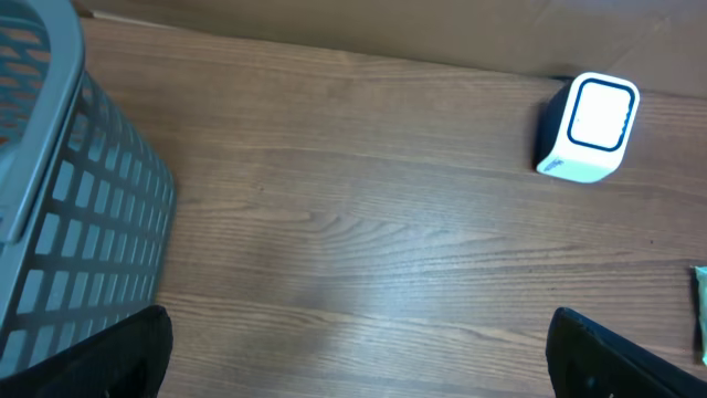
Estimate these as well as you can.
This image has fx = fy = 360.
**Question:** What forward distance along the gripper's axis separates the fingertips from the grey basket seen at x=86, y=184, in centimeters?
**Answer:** ~18.0 cm

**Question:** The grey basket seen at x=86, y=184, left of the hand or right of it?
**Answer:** left

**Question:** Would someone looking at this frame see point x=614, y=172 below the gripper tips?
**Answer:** no

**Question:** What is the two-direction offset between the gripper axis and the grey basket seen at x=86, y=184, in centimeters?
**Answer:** left 20.7 cm and down 3.7 cm

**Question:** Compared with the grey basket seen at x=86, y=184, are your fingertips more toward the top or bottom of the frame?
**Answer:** bottom

